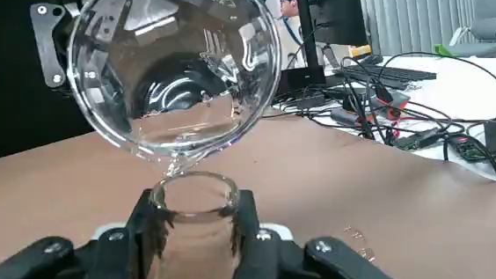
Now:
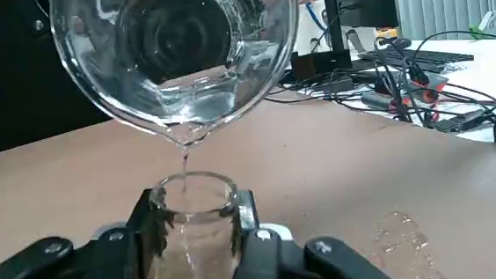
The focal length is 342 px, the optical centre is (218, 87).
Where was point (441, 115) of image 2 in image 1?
[401, 133]
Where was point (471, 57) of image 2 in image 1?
[434, 75]
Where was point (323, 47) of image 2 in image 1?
[299, 62]
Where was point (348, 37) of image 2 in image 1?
[324, 52]
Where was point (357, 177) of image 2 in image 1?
[319, 193]
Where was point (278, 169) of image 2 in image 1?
[247, 185]
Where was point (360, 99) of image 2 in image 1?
[329, 116]
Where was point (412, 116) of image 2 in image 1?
[375, 133]
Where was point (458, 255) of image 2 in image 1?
[399, 267]
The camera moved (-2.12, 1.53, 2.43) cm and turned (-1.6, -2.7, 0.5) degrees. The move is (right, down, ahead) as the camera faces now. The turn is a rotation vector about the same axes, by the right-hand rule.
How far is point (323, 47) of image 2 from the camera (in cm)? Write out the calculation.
Same point in image 1: (299, 62)
Lens distortion: small
With the camera's turn undone = (299, 62) rotated by (1.6, 2.7, -0.5) degrees = (316, 51)
Parallax in x = 316 - 323 = -7 px, too small to triangulate
Estimated depth ~ 150.4 cm
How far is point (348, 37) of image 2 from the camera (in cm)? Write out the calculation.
Same point in image 1: (324, 52)
Lens distortion: small
With the camera's turn undone = (324, 52) rotated by (1.6, 2.7, -0.5) degrees = (342, 41)
Parallax in x = 342 - 348 = -6 px, too small to triangulate
Estimated depth ~ 149.8 cm
